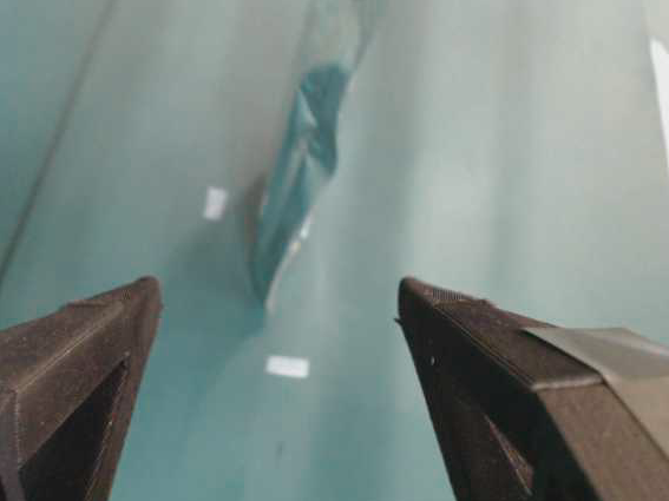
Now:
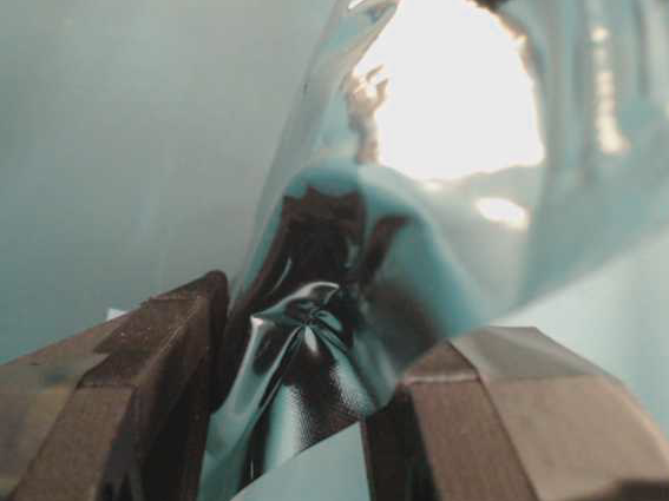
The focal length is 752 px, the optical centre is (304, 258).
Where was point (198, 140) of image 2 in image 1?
[273, 130]
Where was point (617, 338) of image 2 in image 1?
[489, 226]
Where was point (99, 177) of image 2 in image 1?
[226, 147]
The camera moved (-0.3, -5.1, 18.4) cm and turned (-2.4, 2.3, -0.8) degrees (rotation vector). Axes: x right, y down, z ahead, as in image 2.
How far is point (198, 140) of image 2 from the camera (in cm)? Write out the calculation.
Same point in image 1: (273, 130)
Lens distortion: small
Corrected for the turn = (273, 130) rotated by (2.4, -2.3, 0.8) degrees = (244, 96)
Shift in x = 244 - 198 = 46 px
Pixels from centre = 244 - 304 = -60 px
Depth = (focal length * move right - pixels from centre * move ahead) / shift = (752 * (-0.3) - (-60) * 18.4) / 46 = (-225.6 - (-1104)) / 46 = 878.4 / 46 = 19.1 cm
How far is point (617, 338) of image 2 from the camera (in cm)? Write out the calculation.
Same point in image 1: (489, 226)
Lens distortion: small
Corrected for the turn = (489, 226) rotated by (2.4, -2.3, 0.8) degrees = (458, 197)
Shift in x = 458 - 617 = -159 px
Pixels from centre = 458 - 304 = 154 px
Depth = (focal length * move right - pixels from centre * move ahead) / shift = (752 * (-0.3) - 154 * 18.4) / (-159) = (-225.6 - 2833.6) / (-159) = -3059.2 / (-159) = 19.2 cm
